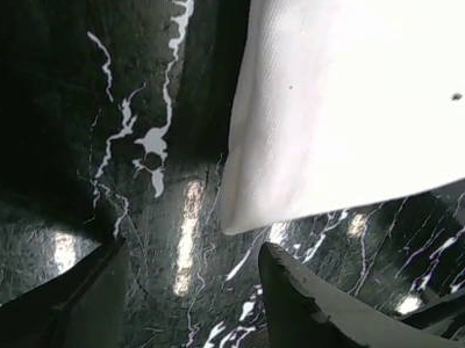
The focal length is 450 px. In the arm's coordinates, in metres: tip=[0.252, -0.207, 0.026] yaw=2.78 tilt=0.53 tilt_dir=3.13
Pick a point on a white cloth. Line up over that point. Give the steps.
White cloth: at (387, 14)
Spot straight below the gripper: (171, 223)
Gap right in the picture ≈ 0.050 m
Gap up in the picture ≈ 0.074 m
Picture right, in the arm's axes = (cos(yaw), sin(yaw)) = (cos(2.78), sin(2.78)) = (-0.935, 0.354)
Picture up, in the arm's axes = (-sin(yaw), cos(yaw)) = (-0.354, -0.935)
Move = gap right * picture right + gap up * picture up = 0.050 * (-0.935, 0.354) + 0.074 * (-0.354, -0.935) = (-0.073, -0.051) m
Goal = tip + move = (0.252, -0.207) + (-0.073, -0.051) = (0.179, -0.258) m
Length of the move = sqrt((-0.073)^2 + (-0.051)^2) = 0.089 m
Lined up before the move (within 0.02 m)? 0.089 >= 0.02, so no
